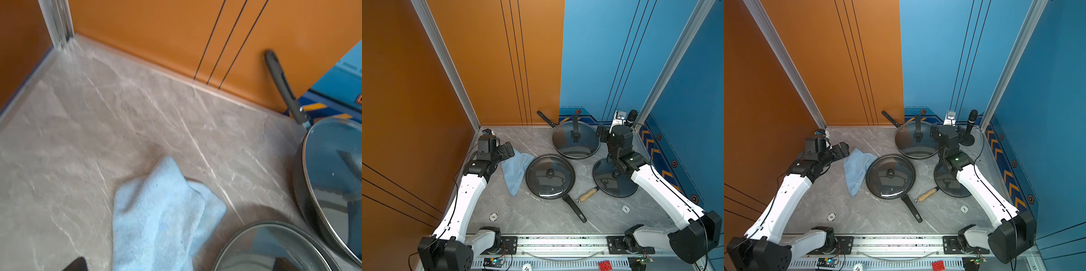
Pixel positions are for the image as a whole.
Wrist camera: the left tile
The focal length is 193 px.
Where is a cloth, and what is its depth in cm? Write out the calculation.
Pixel: (150, 244)
Opposite edges: (112, 231), (193, 268)
Apparent size = sqrt((193 - 112)^2 + (268 - 231)^2) = 89 px
Actual size ≈ 14.0 cm
Distance = focal length * actual size / apparent size = 193 * 14.0 / 89 = 30.4 cm
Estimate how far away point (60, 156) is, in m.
0.338
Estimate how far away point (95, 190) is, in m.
0.331
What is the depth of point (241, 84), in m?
0.514
